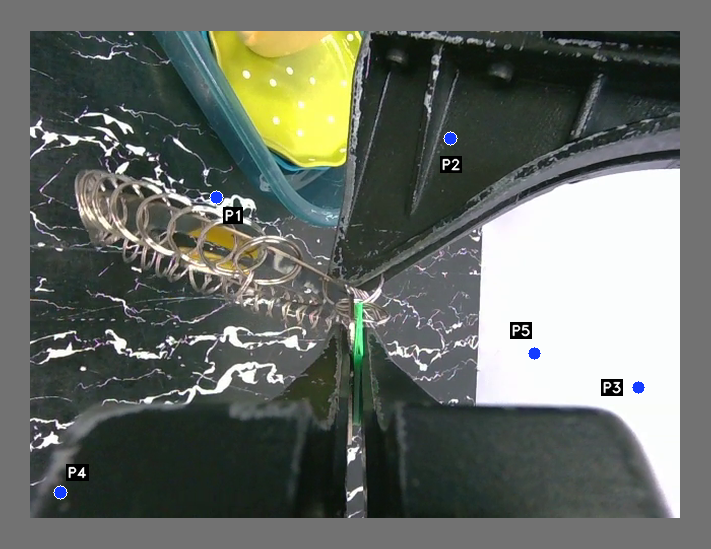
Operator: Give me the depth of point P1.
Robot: 37.9 cm.
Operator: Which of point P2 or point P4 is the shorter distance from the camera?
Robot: Point P4.
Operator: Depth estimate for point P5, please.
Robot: 70.6 cm.
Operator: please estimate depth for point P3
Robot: 59.7 cm.
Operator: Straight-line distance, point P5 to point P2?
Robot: 67.8 cm.
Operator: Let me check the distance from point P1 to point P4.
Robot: 37.9 cm.
